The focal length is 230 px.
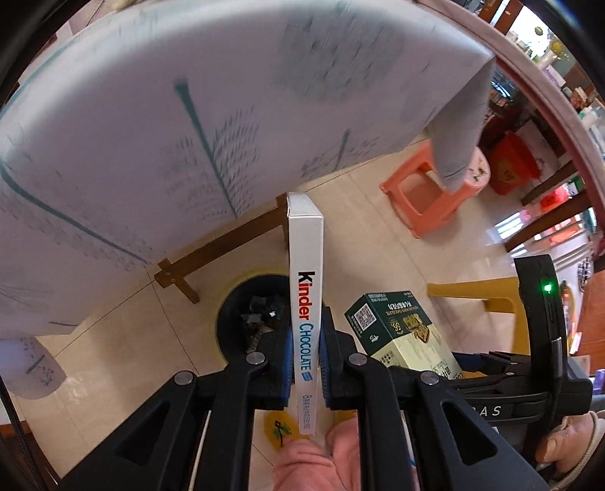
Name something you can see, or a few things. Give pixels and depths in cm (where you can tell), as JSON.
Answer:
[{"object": "orange plastic stool", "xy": [427, 196], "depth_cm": 82.0}, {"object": "black trash bin", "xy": [248, 317], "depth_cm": 57.9}, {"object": "white Kinder Chocolate box", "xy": [304, 264], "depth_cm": 8.5}, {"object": "Codex box", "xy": [397, 332]}]

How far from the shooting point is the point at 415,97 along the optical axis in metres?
0.14

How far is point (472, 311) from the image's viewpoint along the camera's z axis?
28.92 inches

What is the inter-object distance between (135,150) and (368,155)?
0.20 meters

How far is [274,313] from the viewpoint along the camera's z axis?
59.2 centimetres

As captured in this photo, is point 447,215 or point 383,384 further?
point 447,215

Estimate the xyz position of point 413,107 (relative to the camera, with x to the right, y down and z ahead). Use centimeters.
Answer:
(10.0, -13.3, 15.9)

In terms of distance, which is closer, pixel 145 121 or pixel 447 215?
pixel 145 121

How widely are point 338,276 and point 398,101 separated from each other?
594mm

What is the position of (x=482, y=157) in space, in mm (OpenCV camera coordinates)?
(619, -338, 566)

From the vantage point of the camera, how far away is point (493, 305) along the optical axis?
0.70 m

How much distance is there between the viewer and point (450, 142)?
0.811ft

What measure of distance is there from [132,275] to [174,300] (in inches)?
21.02

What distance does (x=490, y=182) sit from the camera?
3.118 feet

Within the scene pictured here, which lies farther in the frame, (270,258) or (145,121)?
(270,258)

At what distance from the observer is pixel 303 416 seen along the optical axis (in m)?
0.12

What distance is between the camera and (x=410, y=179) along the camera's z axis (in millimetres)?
833

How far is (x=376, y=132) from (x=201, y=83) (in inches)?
6.15
